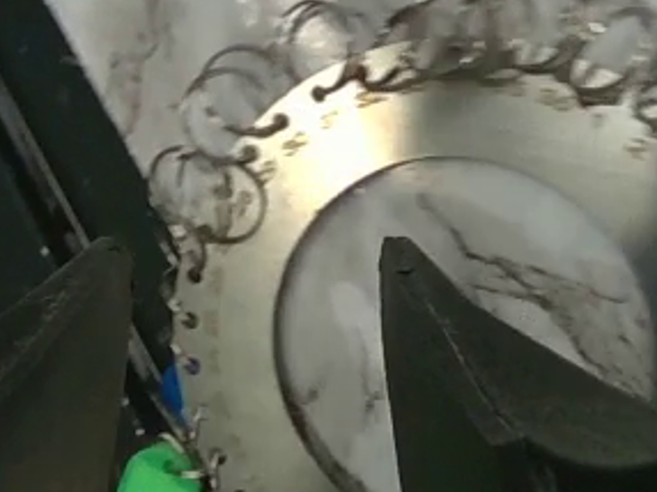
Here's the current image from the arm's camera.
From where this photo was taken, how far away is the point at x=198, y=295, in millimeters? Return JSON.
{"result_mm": 230}

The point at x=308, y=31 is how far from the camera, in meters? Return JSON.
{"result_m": 0.215}

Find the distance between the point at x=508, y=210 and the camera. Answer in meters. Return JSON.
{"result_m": 0.202}

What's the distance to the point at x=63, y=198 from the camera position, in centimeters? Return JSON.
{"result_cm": 25.3}

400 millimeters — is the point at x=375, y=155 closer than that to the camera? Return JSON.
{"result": true}

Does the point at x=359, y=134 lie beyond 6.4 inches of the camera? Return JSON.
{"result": true}

